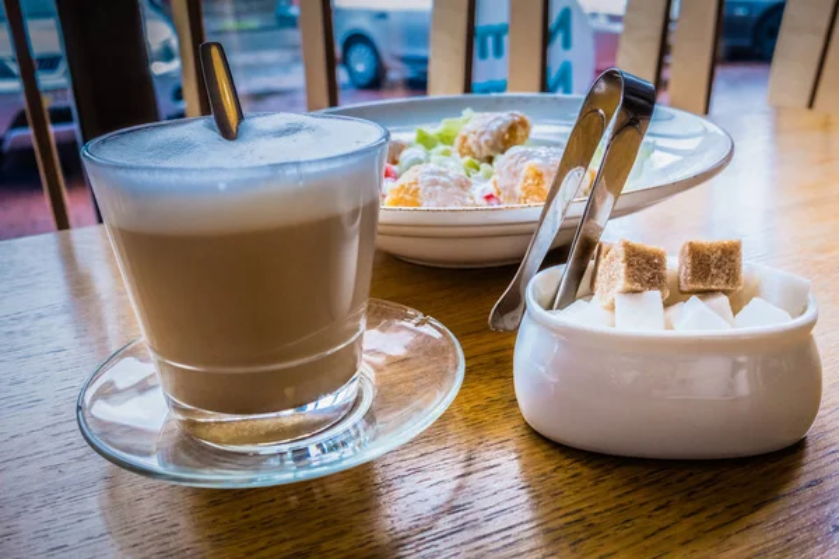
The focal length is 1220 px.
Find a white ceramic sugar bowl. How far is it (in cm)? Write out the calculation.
Pixel: (664, 383)
Edges: (516, 375), (818, 394)
Apparent size = sqrt((818 - 516)**2 + (394 - 375)**2) = 303 px
Physical size ~ 10.7 cm
Depth = focal length * physical size / apparent size = 1220 * 10.7 / 303 = 43.1 cm
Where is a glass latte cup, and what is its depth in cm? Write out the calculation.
Pixel: (248, 266)
Edges: (209, 118), (276, 445)
Apparent size = sqrt((276 - 209)**2 + (445 - 118)**2) = 334 px
Physical size ~ 12.1 cm
Depth = focal length * physical size / apparent size = 1220 * 12.1 / 334 = 44.2 cm
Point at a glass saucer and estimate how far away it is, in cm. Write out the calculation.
Pixel: (357, 439)
Edges: (88, 442), (460, 380)
Apparent size = sqrt((460 - 88)**2 + (442 - 380)**2) = 377 px
Physical size ~ 14.4 cm
Depth = focal length * physical size / apparent size = 1220 * 14.4 / 377 = 46.6 cm
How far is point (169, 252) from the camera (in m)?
0.43
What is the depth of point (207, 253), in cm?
42.8
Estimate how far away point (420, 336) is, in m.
0.53
